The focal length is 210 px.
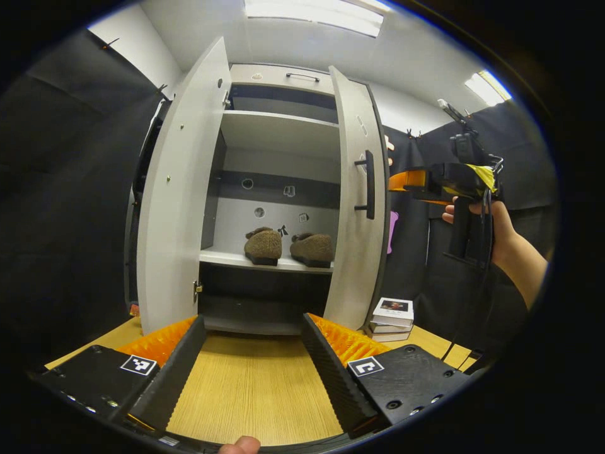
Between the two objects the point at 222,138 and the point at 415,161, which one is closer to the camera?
the point at 222,138

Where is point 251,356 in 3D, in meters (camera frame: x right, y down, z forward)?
(-0.134, 0.462, 0.495)

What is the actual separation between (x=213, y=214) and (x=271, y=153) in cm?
35.6

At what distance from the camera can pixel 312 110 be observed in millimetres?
668

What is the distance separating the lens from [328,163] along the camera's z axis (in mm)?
783

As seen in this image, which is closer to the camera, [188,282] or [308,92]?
[188,282]

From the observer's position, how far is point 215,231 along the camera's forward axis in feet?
2.371

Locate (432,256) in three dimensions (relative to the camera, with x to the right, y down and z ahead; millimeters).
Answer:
(857, 203, 1097)

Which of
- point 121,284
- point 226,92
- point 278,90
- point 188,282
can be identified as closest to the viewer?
point 188,282

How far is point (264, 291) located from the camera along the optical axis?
74.1cm

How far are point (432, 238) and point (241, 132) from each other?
1.245m

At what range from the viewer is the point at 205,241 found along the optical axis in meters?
0.573

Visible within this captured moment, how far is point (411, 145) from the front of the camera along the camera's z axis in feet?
3.800

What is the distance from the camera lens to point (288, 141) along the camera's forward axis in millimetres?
656

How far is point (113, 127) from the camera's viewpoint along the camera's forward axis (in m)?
0.506

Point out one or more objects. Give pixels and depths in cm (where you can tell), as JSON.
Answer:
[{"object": "wooden table", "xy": [250, 391]}, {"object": "shoe cabinet", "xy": [278, 82], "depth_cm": 52.2}]

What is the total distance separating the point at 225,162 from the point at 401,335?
103.6cm

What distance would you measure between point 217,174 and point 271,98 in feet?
1.277
